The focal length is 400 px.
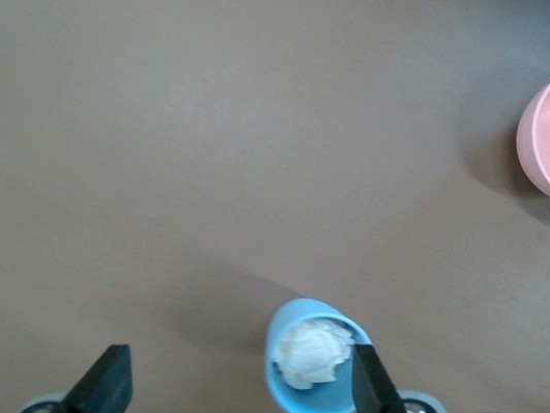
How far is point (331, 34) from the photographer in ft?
1.28

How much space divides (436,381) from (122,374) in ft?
1.15

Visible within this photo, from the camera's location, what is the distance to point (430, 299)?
39.8 centimetres

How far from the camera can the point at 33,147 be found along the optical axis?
36.6cm

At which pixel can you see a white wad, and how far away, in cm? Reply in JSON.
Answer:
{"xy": [314, 351], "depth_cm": 31.4}

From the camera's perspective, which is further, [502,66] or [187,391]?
[502,66]

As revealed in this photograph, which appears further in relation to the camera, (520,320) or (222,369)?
(520,320)

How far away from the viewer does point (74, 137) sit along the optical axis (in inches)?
14.54

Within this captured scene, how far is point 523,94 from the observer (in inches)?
16.03

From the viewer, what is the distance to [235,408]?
0.38 meters

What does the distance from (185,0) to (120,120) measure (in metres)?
0.13

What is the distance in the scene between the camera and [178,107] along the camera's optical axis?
0.38m

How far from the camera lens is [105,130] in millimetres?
372

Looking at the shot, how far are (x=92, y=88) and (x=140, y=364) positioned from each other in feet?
0.86

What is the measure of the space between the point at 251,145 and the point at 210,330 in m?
0.18

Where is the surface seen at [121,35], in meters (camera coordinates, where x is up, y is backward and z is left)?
(0.161, -0.374, 0.145)

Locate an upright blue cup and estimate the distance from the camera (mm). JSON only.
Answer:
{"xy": [322, 403], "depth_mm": 307}

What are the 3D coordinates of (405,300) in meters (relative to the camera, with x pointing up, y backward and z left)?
(-0.092, -0.396, -0.128)

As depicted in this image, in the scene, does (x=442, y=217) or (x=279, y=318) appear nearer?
(x=279, y=318)
